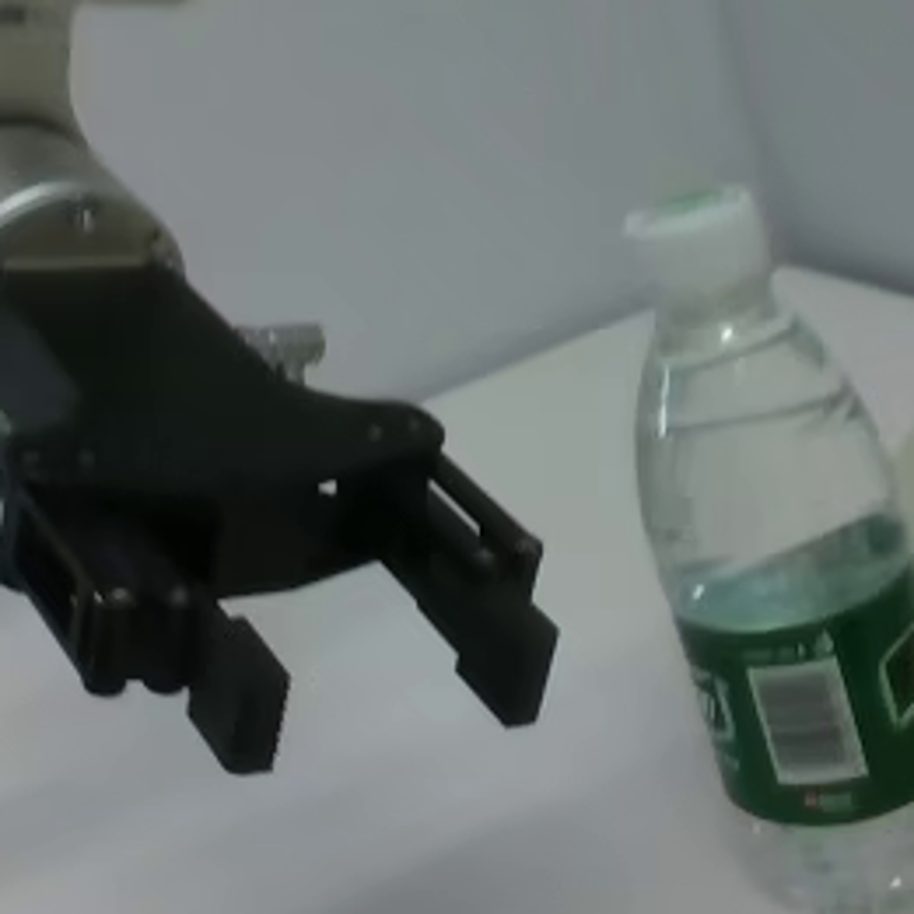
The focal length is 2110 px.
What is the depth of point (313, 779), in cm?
66.7
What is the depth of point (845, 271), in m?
1.004
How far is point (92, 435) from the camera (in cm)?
42.3
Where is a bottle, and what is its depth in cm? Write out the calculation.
Location: (765, 481)
Opposite edges: (690, 197), (875, 912)
Size in pixels = sqrt((875 - 690)^2 + (912 - 197)^2) = 739 px
Actual size ≈ 18.0 cm
Distance from the camera = focal length * actual size / size in pixels = 2110 * 18.0 / 739 = 51.4 cm
